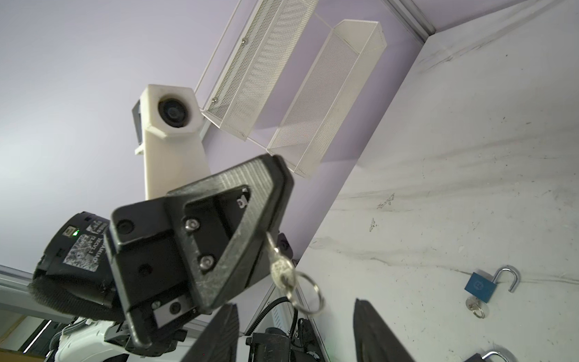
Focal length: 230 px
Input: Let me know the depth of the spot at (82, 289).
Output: 0.169 meters from the camera.
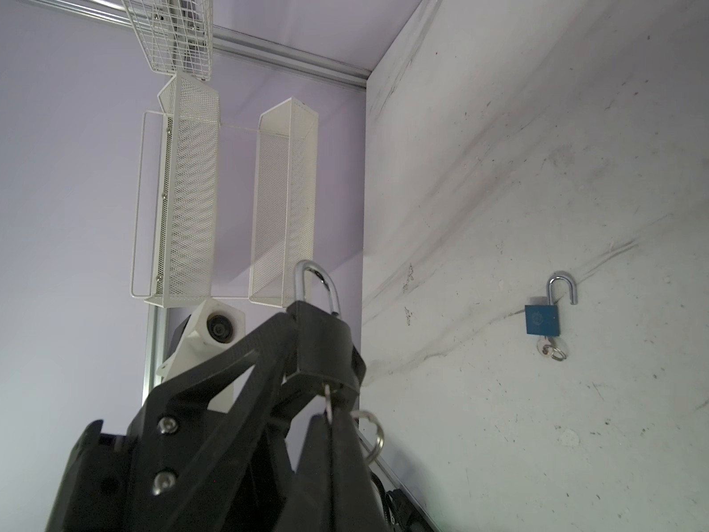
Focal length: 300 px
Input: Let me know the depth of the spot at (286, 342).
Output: 0.103 meters from the camera.
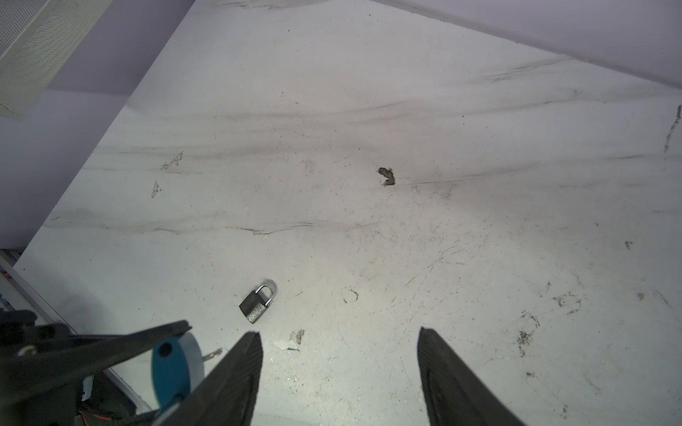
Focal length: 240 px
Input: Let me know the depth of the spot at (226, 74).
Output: 0.450 meters from the camera.
